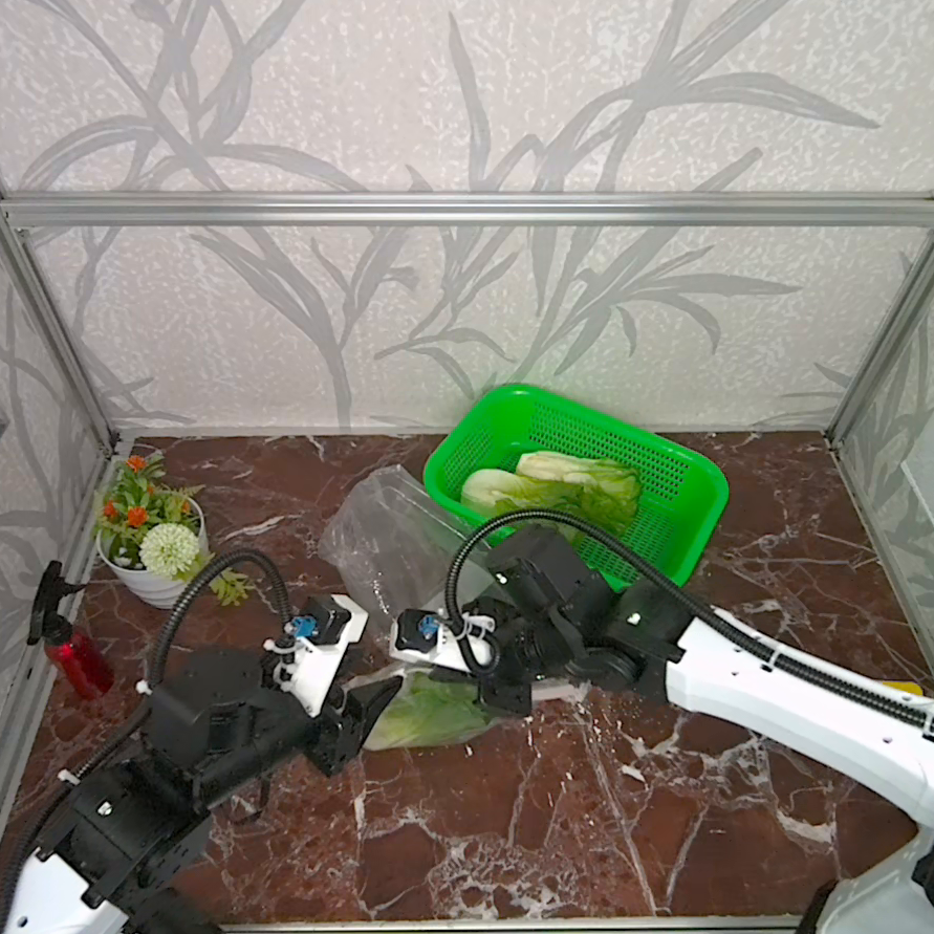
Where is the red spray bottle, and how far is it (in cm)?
(88, 673), 91.6 cm
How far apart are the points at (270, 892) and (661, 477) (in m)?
0.735
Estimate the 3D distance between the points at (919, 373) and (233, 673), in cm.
103.3
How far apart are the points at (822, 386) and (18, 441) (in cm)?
118.6
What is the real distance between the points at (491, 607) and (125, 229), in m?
0.701
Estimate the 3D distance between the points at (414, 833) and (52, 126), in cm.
90.5
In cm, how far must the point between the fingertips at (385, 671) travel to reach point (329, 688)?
10.5
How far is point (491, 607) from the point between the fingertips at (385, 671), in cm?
11.3
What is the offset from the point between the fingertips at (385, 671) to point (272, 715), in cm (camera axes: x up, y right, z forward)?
-1.1, -8.1, -10.6
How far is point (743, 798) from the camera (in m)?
0.868
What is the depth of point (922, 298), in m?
1.043
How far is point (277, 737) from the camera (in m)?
0.595
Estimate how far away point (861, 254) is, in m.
1.034
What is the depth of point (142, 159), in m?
0.931
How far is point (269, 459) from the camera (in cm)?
120.7
